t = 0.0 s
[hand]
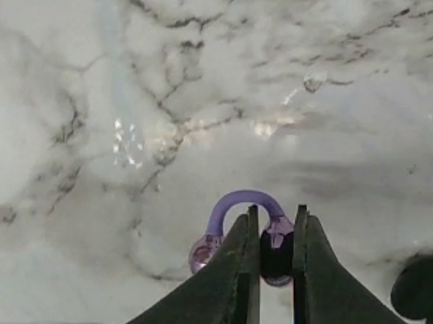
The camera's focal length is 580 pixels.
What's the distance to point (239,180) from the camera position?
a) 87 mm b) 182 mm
b)
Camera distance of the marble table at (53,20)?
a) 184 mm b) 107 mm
a)
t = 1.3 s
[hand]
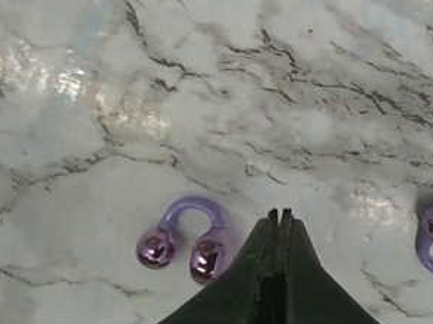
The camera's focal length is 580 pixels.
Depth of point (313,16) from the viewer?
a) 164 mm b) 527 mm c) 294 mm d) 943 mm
a)
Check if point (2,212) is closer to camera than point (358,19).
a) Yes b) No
b)
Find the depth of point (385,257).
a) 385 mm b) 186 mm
b)
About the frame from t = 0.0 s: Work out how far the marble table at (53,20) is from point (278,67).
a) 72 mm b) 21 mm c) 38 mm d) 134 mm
a)
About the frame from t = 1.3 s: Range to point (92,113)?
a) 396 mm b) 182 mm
b)
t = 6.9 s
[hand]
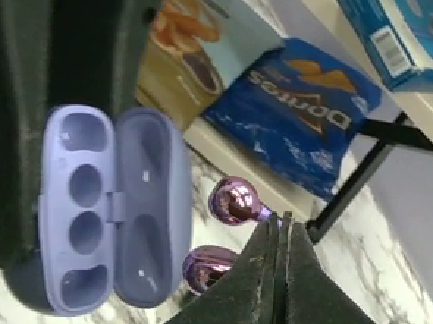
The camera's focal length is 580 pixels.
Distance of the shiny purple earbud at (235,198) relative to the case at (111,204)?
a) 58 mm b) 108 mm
a)
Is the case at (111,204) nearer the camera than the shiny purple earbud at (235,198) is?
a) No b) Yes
a)
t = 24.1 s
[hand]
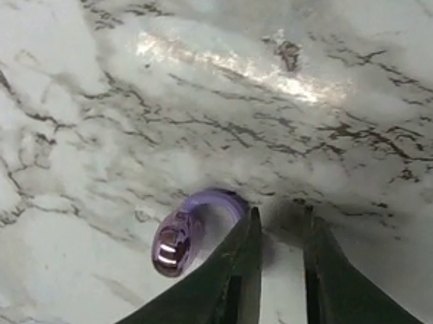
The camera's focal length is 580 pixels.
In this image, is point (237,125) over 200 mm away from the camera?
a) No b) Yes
a)
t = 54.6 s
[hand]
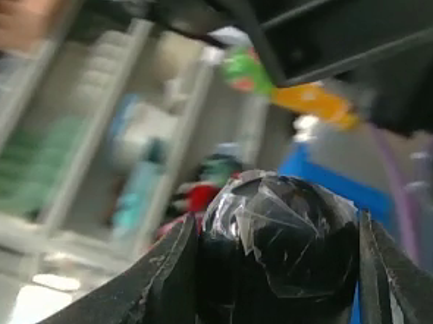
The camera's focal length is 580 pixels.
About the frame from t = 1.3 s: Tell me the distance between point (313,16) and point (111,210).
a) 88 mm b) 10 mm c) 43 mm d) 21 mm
a)
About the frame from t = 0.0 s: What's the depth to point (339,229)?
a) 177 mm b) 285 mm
a)
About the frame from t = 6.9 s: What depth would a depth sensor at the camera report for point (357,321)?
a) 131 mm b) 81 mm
b)
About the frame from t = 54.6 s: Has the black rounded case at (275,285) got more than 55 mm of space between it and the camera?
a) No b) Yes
b)
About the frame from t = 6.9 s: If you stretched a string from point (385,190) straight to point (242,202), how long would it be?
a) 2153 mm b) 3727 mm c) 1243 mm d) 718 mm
d)
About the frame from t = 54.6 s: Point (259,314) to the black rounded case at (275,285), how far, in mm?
8 mm
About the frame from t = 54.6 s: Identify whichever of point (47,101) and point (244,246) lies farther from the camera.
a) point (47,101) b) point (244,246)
a)
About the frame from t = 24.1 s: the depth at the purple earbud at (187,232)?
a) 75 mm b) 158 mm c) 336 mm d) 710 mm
b)
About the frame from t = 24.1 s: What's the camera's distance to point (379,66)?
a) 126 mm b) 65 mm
a)
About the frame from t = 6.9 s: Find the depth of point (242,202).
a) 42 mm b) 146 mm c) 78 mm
b)
